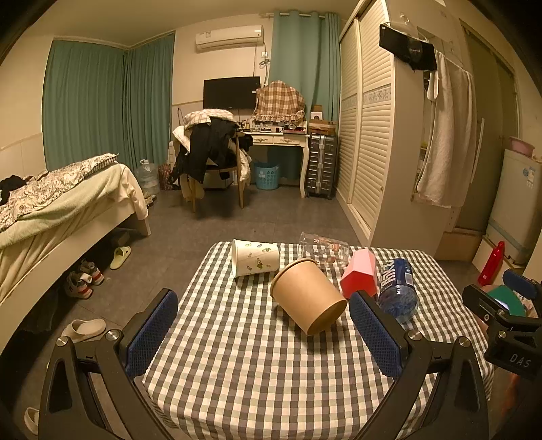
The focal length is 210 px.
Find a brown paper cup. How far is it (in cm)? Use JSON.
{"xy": [306, 299], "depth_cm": 25.9}
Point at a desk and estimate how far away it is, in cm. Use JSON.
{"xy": [282, 138], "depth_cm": 203.6}
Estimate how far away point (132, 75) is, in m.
2.117
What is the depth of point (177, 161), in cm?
169.4
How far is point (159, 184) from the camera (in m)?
2.476
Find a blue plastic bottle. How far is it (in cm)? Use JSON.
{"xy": [397, 288], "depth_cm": 26.7}
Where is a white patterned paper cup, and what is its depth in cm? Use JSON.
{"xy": [254, 262], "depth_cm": 36.9}
